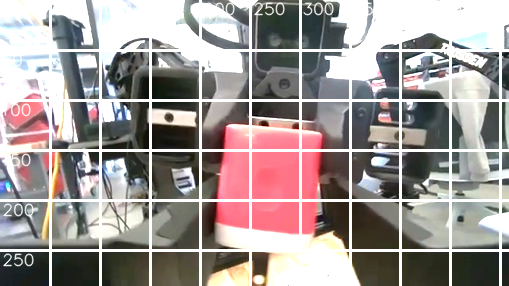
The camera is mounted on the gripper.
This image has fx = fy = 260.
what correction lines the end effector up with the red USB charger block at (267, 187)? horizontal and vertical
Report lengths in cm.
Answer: left 0.6; up 1.3
